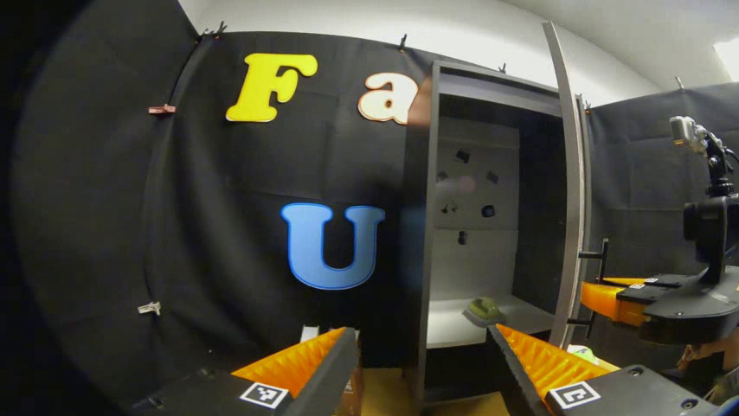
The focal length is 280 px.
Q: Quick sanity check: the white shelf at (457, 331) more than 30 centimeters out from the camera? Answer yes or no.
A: yes
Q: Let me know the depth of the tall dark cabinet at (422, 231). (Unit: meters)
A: 0.500 meters
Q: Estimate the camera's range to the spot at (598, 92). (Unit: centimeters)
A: 130.8 centimeters
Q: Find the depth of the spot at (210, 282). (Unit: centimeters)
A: 80.0 centimeters
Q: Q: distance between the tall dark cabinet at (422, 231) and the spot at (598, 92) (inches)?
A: 77.9 inches
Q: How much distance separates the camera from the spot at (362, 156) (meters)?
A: 0.916 meters
